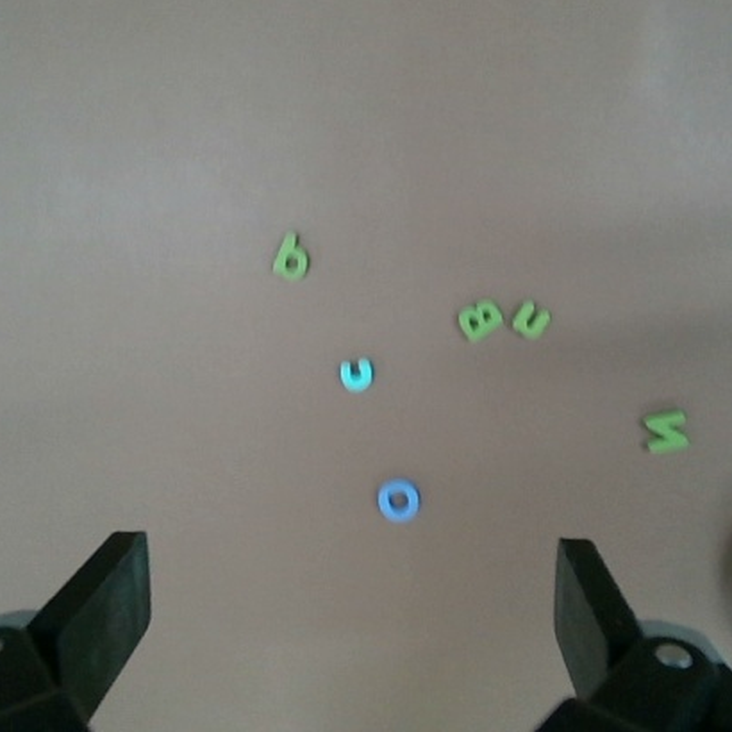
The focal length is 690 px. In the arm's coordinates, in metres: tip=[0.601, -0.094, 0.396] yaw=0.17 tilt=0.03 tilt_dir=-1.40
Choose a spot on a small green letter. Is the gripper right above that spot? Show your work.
Small green letter: pixel (290, 266)
Spot straight below the gripper: (384, 330)
Gap right in the image: about -0.073 m
Gap up in the image: about 0.052 m
Image right, in the arm's axes = (cos(yaw), sin(yaw)) = (cos(0.17), sin(0.17)) = (0.986, 0.169)
Image up, in the arm's axes = (-sin(yaw), cos(yaw)) = (-0.169, 0.986)
Move = gap right * image right + gap up * image up = -0.073 * (0.986, 0.169) + 0.052 * (-0.169, 0.986) = (-0.081, 0.039) m
Goal = tip + move = (0.601, -0.094) + (-0.081, 0.039) = (0.520, -0.055) m
Length of the move = sqrt((-0.081)^2 + 0.039^2) = 0.090 m
Lined up (within 0.02 m)? 0.090 >= 0.02, so no
